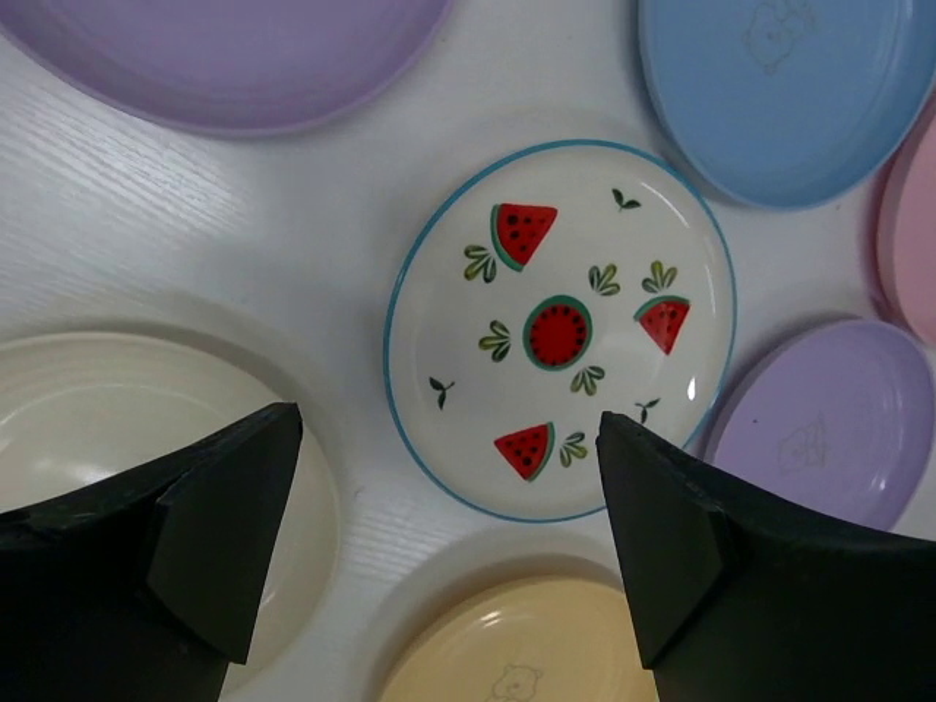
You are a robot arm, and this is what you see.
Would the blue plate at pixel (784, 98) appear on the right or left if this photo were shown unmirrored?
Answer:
Right.
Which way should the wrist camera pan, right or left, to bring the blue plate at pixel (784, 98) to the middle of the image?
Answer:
Right.
